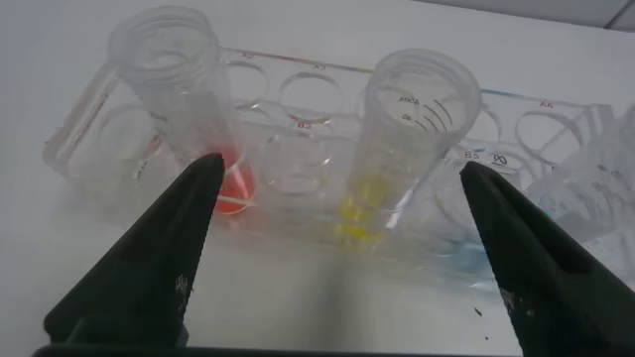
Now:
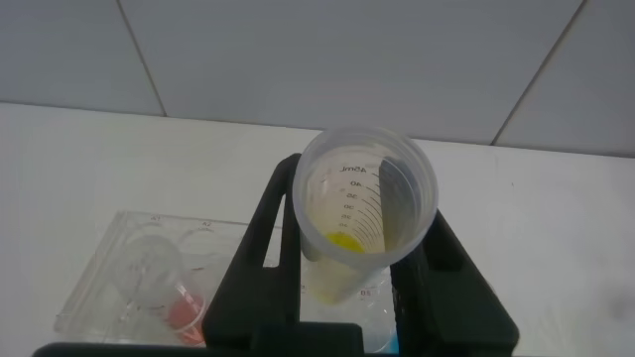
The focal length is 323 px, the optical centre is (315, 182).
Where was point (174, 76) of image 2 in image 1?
out of view
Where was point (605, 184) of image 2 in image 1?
out of view
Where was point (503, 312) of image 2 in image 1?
on the gripper
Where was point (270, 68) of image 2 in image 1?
out of view
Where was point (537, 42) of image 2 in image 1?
out of view
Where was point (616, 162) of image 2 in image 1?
out of view
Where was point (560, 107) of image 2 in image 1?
out of view
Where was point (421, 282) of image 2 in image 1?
on the gripper
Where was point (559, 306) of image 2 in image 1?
out of view
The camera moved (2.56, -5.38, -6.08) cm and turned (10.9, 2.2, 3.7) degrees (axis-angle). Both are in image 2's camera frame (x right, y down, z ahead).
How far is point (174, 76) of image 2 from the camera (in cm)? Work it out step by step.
Match in image 1: out of view, so can't triangulate
Depth ~ 35.8 cm
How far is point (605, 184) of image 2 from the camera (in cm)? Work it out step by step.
Match in image 1: out of view, so can't triangulate
Depth ~ 34.9 cm
